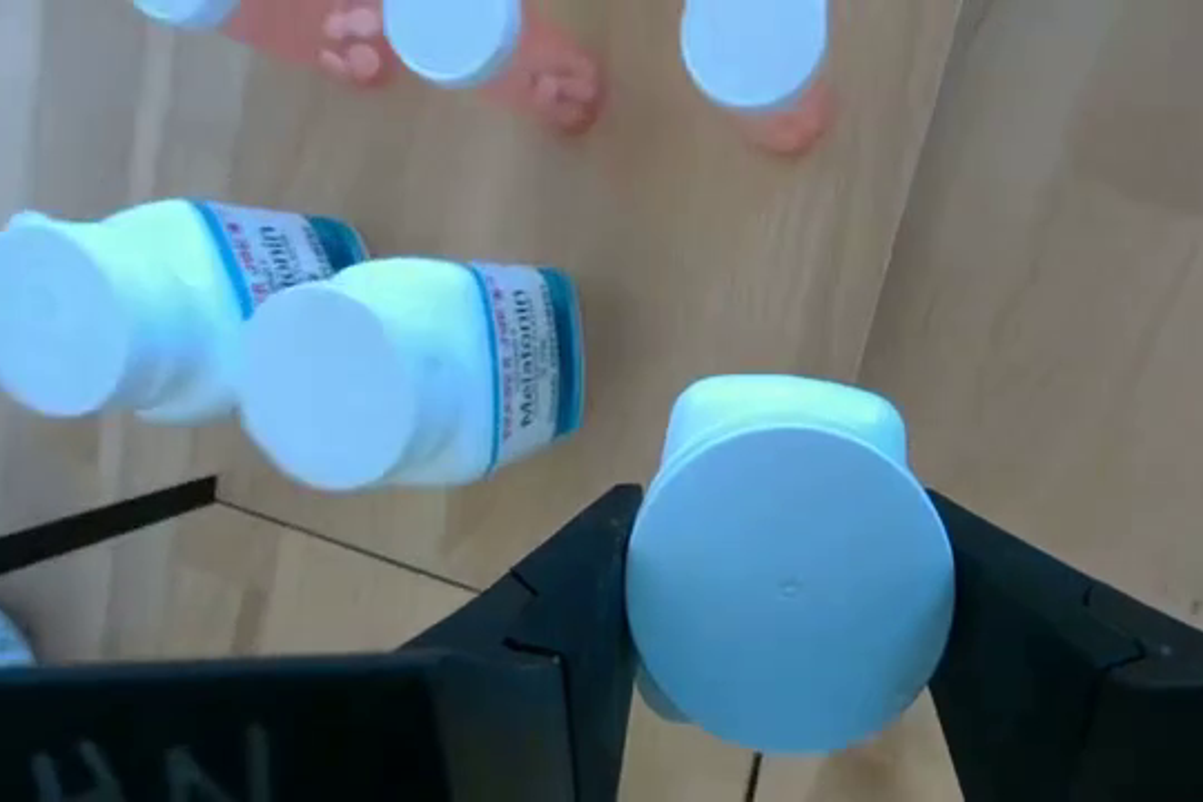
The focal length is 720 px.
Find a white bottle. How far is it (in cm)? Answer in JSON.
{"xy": [128, 292], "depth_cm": 14.5}
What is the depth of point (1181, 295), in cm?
21.7
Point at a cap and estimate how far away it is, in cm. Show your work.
Position in the image: (751, 43)
Edges: (685, 56), (825, 56)
Size in the image = 825 - 685 = 140 px
Physical size ≈ 2.6 cm
Depth = focal length × physical size / size in the image = 720 × 2.6 / 140 = 13.4 cm
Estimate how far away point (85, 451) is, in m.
0.312
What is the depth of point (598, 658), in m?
0.076
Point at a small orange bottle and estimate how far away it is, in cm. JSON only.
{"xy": [484, 45], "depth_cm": 14.0}
